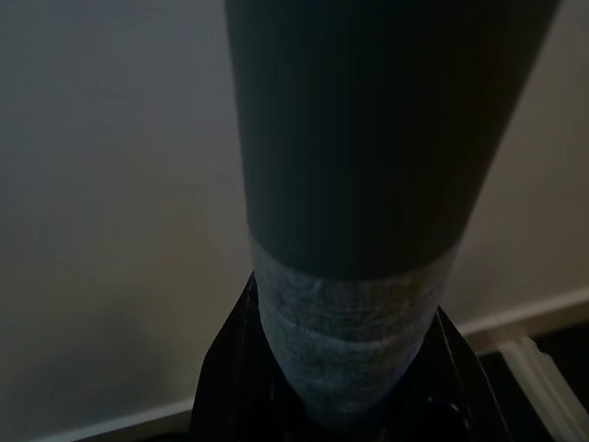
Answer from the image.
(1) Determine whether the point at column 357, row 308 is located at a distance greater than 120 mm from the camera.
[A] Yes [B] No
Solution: [B]
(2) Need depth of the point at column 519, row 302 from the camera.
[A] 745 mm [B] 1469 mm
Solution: [A]
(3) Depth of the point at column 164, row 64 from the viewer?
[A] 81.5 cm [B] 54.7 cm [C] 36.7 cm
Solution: [C]
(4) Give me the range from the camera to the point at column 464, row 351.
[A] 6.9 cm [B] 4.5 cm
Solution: [A]
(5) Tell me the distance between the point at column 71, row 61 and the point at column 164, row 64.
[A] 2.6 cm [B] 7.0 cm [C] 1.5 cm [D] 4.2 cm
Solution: [B]
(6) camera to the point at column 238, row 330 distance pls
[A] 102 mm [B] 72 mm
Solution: [B]
